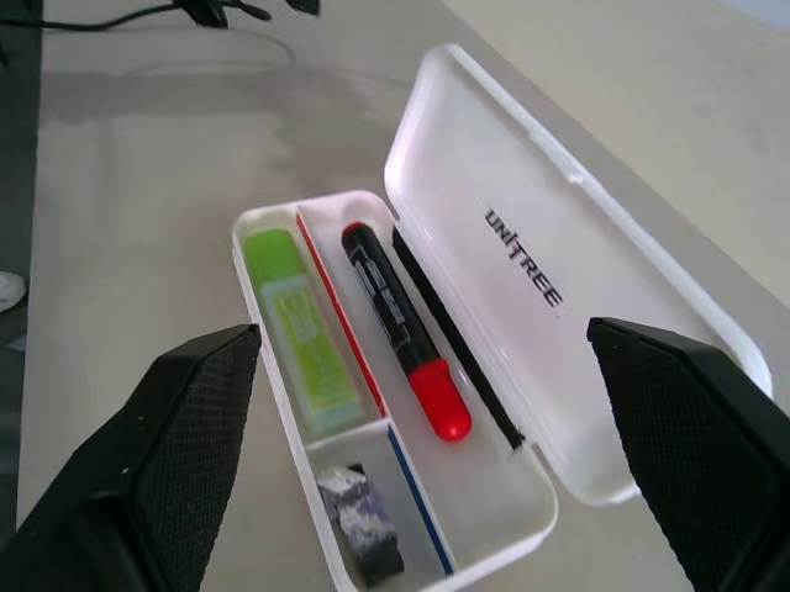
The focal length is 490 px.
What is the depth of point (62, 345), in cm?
22.6
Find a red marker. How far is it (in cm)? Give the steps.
Position in the image: (426, 370)
Edge pixels: (389, 339), (421, 324)
Span in pixels = sqrt((421 - 389)^2 + (339 - 324)^2) = 35 px
Real span ≈ 1.7 cm
Depth = focal length * real span / span in pixels = 490 * 1.7 / 35 = 23.8 cm
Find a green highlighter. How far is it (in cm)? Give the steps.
Position in the image: (330, 403)
Edge pixels: (275, 340), (323, 321)
Span in pixels = sqrt((323 - 275)^2 + (340 - 321)^2) = 52 px
Real span ≈ 2.4 cm
Depth = focal length * real span / span in pixels = 490 * 2.4 / 52 = 22.6 cm
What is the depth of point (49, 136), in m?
0.321
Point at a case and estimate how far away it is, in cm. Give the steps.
Position in the image: (525, 247)
Edge pixels: (302, 481), (620, 206)
Span in pixels = sqrt((620 - 302)^2 + (481 - 206)^2) = 420 px
Real span ≈ 15.9 cm
Depth = focal length * real span / span in pixels = 490 * 15.9 / 420 = 18.6 cm
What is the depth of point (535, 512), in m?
0.196
